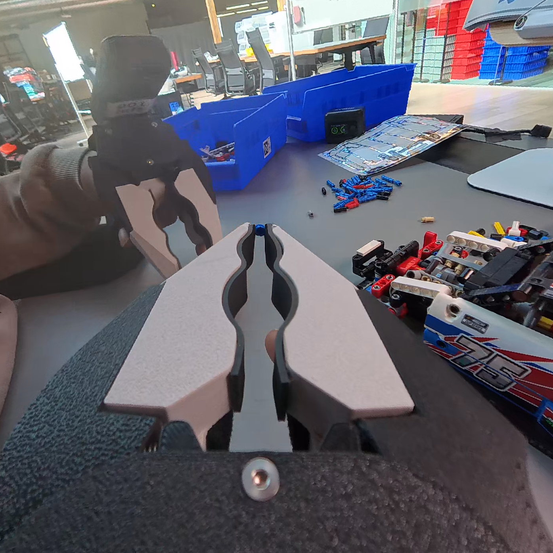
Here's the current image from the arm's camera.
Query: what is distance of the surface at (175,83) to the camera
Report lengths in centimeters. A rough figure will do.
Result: 271 centimetres
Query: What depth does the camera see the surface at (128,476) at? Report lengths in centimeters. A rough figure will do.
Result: 5 centimetres
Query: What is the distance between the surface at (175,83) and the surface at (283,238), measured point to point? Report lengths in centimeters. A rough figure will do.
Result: 325 centimetres
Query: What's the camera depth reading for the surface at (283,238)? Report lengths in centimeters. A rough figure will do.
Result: 12 centimetres
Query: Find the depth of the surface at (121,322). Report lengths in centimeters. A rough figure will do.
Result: 8 centimetres
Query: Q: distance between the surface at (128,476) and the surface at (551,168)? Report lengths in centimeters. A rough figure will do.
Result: 53 centimetres
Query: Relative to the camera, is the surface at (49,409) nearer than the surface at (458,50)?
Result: yes
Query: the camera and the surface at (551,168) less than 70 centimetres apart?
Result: yes
